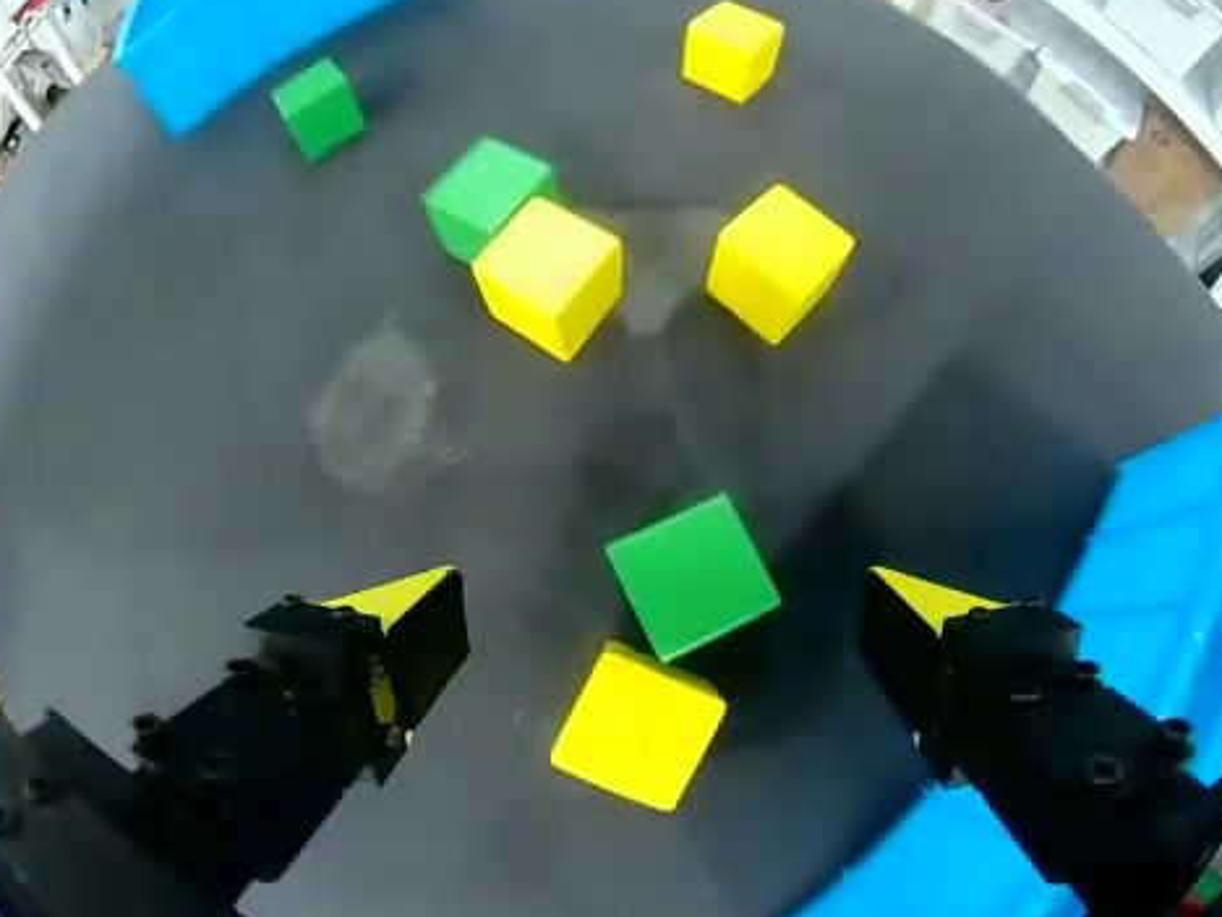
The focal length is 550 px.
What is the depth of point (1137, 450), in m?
0.165
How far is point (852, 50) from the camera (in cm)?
23.1
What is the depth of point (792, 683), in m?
0.132
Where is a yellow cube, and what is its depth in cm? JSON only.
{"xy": [635, 724], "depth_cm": 9.9}
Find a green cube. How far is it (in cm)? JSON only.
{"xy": [695, 578], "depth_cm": 11.3}
